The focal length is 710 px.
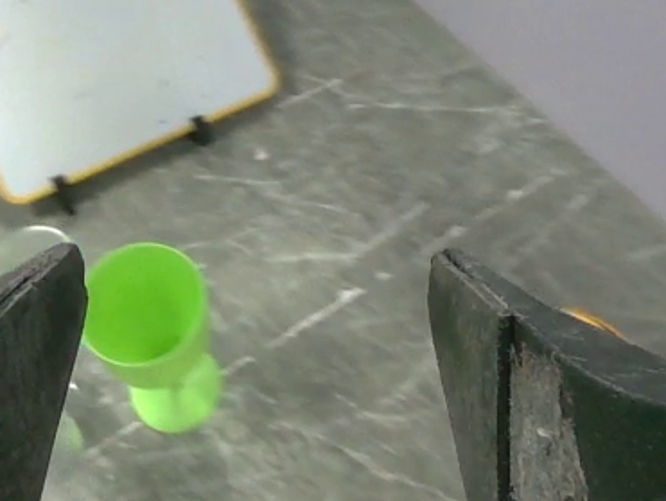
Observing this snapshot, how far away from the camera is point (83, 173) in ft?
2.183

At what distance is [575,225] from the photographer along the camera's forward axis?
669mm

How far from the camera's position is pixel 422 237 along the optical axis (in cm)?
66.3

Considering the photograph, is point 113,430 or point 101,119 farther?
point 101,119

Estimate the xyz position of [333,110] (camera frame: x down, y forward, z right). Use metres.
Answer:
(-0.149, 0.742, 0.000)

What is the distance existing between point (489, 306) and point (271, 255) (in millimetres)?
548

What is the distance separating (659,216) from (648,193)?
0.024 meters

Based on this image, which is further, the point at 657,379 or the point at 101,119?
the point at 101,119

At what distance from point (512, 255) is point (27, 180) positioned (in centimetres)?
45.7

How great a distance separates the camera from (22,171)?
648 mm

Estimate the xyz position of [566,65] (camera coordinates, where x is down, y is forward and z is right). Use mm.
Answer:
(-176, 670, 221)

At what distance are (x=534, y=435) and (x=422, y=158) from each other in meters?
0.630

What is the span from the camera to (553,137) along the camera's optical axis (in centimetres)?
72.2

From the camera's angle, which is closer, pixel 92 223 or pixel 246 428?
pixel 246 428

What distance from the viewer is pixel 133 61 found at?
0.680m

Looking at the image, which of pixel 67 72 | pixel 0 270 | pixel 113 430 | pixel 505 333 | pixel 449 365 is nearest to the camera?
pixel 505 333

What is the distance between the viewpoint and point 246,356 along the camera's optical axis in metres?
0.604

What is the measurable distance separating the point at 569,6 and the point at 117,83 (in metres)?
0.432

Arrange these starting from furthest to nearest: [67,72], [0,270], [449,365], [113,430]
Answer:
[67,72] → [113,430] → [0,270] → [449,365]

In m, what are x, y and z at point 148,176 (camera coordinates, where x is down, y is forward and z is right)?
(-0.074, 0.697, -0.186)

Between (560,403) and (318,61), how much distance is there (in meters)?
0.730

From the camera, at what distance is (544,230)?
2.188 feet

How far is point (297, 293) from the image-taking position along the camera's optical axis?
0.634 meters
